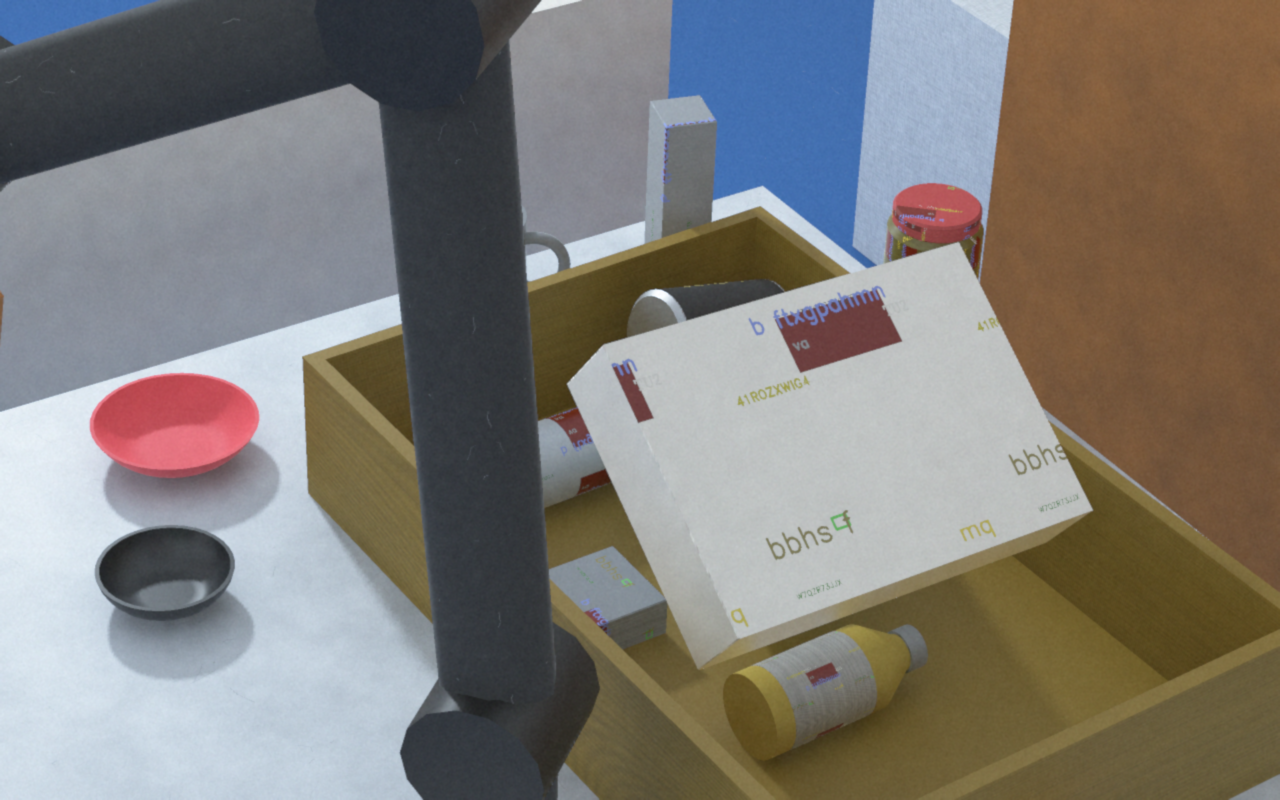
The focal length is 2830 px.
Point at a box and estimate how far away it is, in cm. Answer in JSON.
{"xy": [825, 450], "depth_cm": 180.4}
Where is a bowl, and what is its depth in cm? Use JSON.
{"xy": [174, 424], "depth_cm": 211.9}
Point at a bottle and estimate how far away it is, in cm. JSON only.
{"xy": [819, 686], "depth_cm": 181.7}
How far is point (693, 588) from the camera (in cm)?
175.1
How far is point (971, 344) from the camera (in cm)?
188.6
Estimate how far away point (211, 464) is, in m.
2.041
